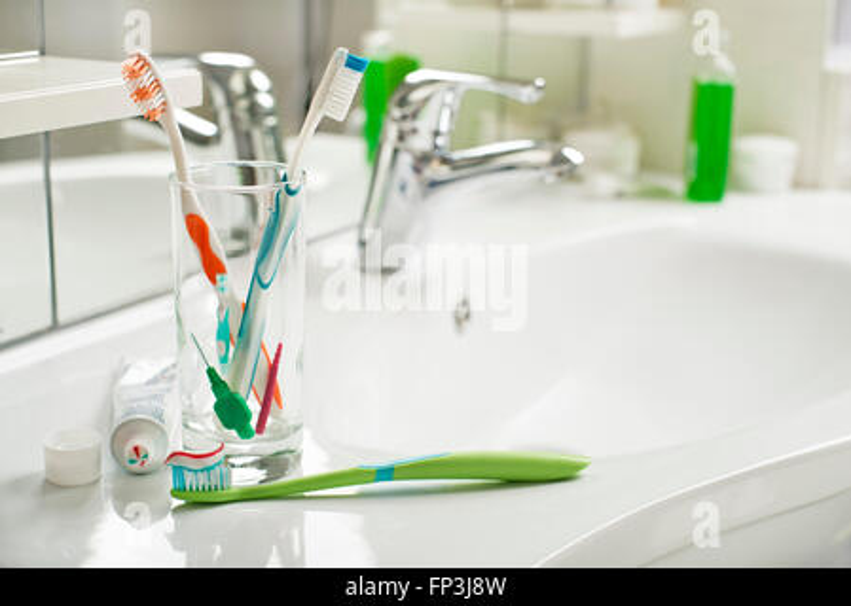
longest extent of the green toothbrush at (x=444, y=464): 0.186 metres
the glass cup grasp width: 0.057 metres
the glass cup max extent: 0.145 metres
the orange and white toothbrush at (x=190, y=207) overall length: 0.166 metres
